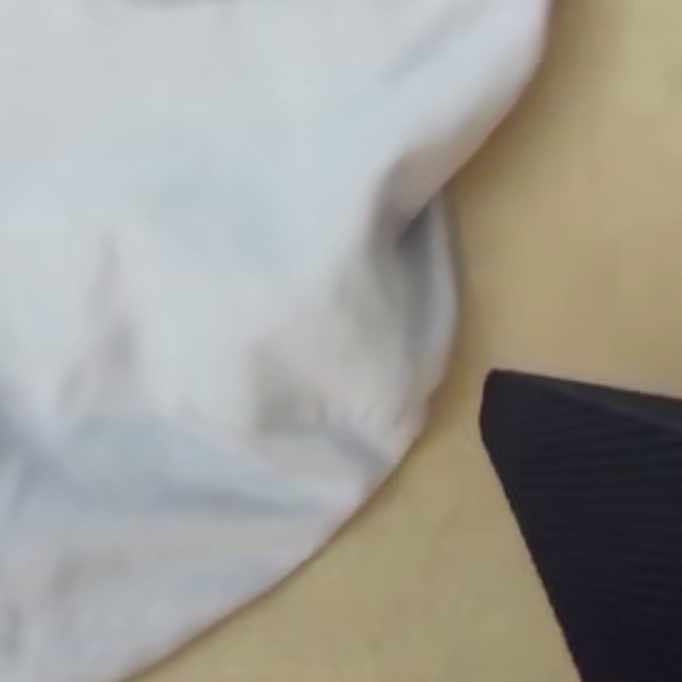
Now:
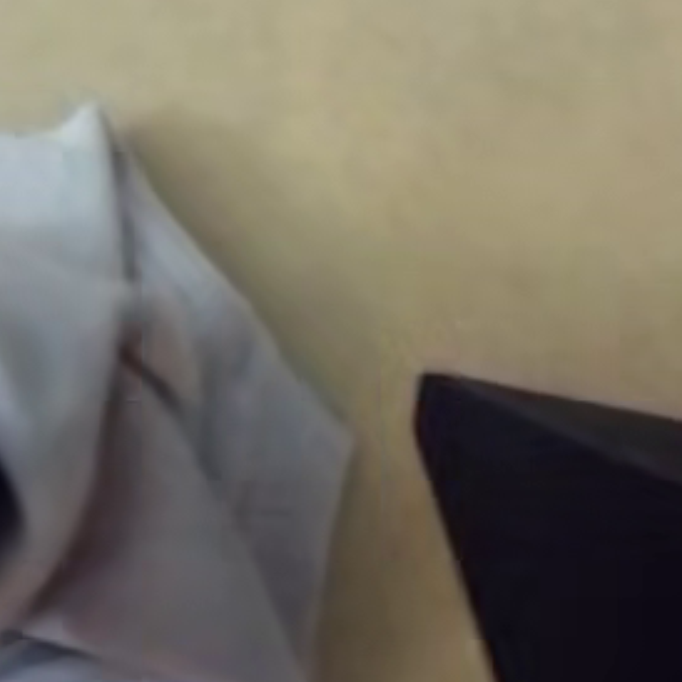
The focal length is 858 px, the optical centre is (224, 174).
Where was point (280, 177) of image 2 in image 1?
out of view
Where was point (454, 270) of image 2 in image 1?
out of view
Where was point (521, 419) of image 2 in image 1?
on the gripper
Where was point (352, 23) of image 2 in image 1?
out of view
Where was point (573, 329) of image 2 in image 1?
out of view
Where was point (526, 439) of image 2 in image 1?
on the gripper
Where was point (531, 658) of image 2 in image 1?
on the gripper
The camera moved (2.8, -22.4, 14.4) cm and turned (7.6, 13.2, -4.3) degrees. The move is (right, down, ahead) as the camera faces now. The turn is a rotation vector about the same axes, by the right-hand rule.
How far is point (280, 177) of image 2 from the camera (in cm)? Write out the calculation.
Same point in image 1: out of view, so can't triangulate
Depth by eye ~ 16.9 cm
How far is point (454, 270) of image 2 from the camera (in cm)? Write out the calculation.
Same point in image 1: out of view, so can't triangulate
Depth by eye ~ 16.3 cm
